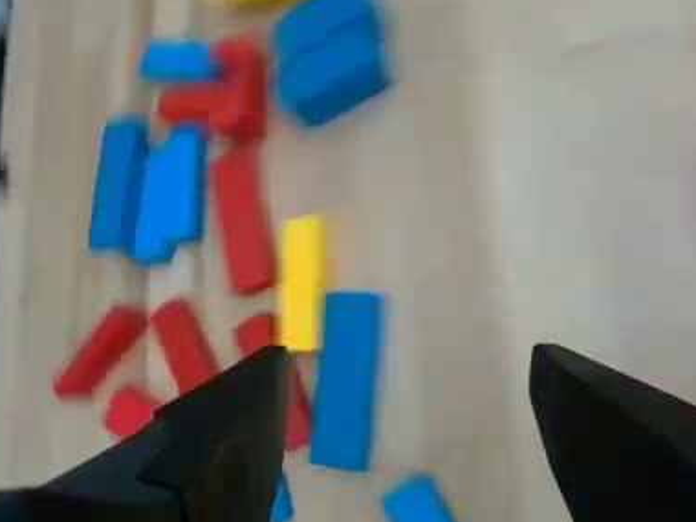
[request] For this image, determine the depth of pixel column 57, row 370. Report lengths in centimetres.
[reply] Approx. 42.8 cm.
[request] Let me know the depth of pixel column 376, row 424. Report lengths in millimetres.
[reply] Approx. 304 mm.
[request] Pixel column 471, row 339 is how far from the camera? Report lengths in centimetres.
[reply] Approx. 29.0 cm.
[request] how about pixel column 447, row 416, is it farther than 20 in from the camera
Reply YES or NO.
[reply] NO.
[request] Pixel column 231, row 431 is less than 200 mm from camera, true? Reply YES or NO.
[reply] YES.
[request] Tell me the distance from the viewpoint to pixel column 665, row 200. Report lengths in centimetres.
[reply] Approx. 26.1 cm.
